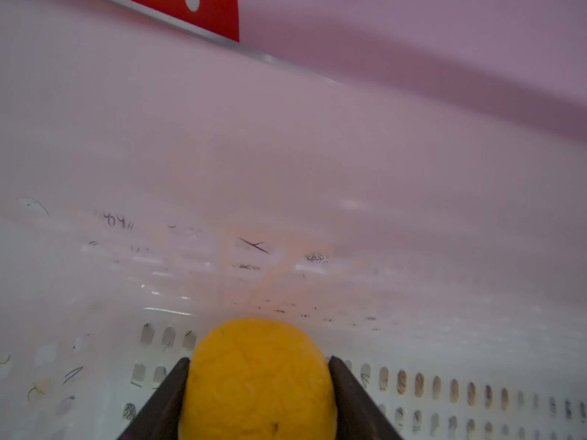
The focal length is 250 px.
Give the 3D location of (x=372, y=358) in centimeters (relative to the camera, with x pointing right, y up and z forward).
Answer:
(3.8, -6.5, 12.6)

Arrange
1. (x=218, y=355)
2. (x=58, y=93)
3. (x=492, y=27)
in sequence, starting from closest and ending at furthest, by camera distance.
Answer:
(x=218, y=355), (x=58, y=93), (x=492, y=27)

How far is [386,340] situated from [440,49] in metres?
0.14

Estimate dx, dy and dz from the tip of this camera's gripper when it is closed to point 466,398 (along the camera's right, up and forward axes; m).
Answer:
(0.101, -0.031, 0.045)

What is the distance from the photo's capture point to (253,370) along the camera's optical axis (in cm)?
7.2

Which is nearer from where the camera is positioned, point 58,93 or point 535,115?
point 58,93

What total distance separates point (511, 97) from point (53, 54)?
0.25 metres

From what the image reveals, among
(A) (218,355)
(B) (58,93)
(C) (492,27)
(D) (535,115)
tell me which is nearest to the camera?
(A) (218,355)

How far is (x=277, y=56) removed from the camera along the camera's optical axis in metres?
0.15

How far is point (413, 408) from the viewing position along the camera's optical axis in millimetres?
127

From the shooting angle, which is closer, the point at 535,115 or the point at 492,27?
the point at 492,27

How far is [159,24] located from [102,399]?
17.9 cm

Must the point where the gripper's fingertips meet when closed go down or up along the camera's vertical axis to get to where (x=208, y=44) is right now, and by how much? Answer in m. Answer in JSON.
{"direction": "up", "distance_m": 0.148}

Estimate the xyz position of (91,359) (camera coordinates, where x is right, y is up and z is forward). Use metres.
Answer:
(-0.091, -0.059, 0.097)

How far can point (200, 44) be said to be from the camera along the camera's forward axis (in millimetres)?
137

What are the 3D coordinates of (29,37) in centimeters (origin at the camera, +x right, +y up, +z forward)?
(-13.5, 8.8, 11.3)

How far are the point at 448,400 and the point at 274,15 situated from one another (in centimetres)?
21.2

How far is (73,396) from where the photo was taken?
93 mm

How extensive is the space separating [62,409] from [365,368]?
0.14 meters

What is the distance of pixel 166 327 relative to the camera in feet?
0.34

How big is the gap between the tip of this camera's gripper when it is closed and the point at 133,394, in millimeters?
60

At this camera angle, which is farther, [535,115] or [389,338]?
[535,115]

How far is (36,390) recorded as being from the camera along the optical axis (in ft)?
0.29

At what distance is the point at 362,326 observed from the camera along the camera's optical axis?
0.13 meters

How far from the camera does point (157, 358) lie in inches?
3.99

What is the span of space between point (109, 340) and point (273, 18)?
6.94 inches

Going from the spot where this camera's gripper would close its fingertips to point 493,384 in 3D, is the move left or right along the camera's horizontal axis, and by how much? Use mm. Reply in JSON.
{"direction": "right", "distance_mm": 117}
